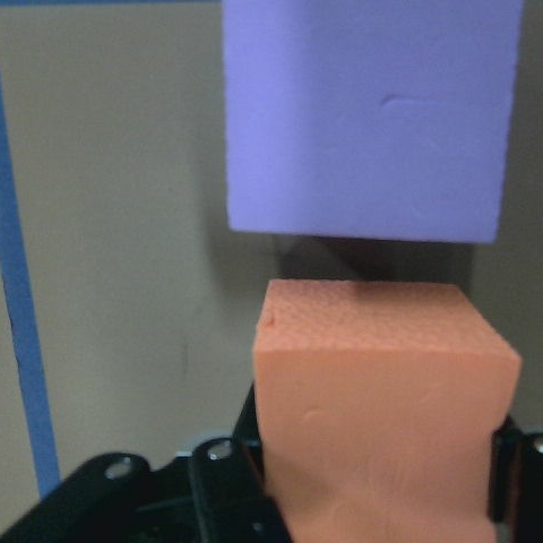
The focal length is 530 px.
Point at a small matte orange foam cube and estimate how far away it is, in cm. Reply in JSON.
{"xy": [386, 379], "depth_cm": 11.3}
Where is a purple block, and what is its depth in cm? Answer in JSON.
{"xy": [369, 106], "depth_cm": 11.5}
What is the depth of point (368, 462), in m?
0.118
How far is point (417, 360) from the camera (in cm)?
11.2
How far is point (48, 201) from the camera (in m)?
0.185
